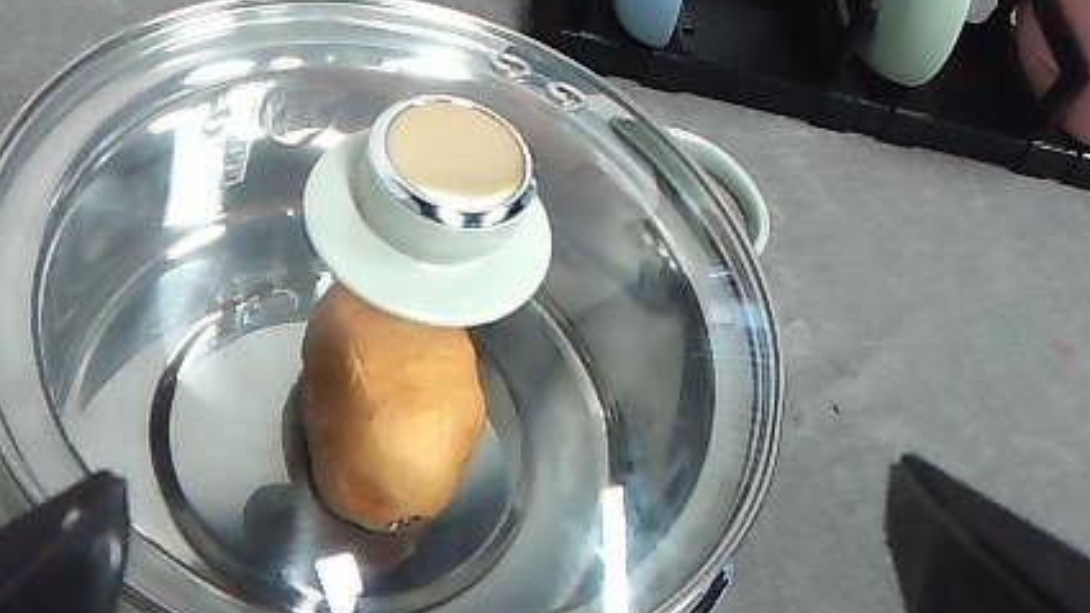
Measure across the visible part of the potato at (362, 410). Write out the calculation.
Real size ≈ 6.2 cm
Opposite edges: (300, 389), (472, 448)
Size in pixels = sqrt((472 - 300)^2 + (448 - 389)^2) = 182 px
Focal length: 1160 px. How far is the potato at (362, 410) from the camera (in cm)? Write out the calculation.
Distance = focal length * real size / size in pixels = 1160 * 6.2 / 182 = 39.5 cm
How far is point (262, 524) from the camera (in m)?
0.399
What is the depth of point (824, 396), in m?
0.557
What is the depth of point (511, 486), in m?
0.438
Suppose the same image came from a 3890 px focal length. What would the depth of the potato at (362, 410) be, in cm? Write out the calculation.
Distance = focal length * real size / size in pixels = 3890 * 6.2 / 182 = 132.5 cm
